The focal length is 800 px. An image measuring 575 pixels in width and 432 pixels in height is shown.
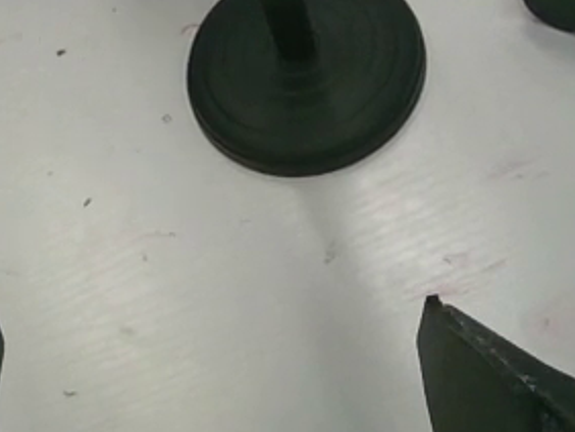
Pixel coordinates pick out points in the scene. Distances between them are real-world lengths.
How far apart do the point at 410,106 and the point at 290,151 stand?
0.056m

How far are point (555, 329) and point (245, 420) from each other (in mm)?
125

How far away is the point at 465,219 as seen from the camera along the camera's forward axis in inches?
13.12

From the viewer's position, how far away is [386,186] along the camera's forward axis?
0.346 meters

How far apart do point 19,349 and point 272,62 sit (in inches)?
6.74

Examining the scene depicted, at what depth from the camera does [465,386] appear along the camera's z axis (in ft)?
0.398

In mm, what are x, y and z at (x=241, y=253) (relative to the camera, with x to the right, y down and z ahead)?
(-20, 16, 346)

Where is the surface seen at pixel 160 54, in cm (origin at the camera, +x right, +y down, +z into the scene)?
(-6.4, -8.1, 39.7)

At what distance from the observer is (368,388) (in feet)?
1.030

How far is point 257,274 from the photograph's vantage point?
0.341m

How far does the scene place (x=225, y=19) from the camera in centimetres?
38.0

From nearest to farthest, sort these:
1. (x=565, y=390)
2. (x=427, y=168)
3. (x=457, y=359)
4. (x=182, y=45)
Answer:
(x=565, y=390) < (x=457, y=359) < (x=427, y=168) < (x=182, y=45)

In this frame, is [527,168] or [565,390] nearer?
[565,390]

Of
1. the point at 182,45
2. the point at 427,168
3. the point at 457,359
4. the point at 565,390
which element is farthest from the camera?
the point at 182,45

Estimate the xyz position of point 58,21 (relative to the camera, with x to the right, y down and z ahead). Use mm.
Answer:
(-122, -103, 418)

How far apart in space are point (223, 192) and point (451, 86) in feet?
0.366

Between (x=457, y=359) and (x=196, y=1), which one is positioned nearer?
(x=457, y=359)

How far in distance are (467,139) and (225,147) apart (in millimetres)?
106

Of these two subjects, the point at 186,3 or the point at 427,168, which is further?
the point at 186,3

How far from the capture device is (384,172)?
1.144 ft

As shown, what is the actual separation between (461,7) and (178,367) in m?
0.207

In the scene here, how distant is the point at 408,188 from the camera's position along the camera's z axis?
0.344 meters

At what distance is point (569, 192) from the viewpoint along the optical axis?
330mm
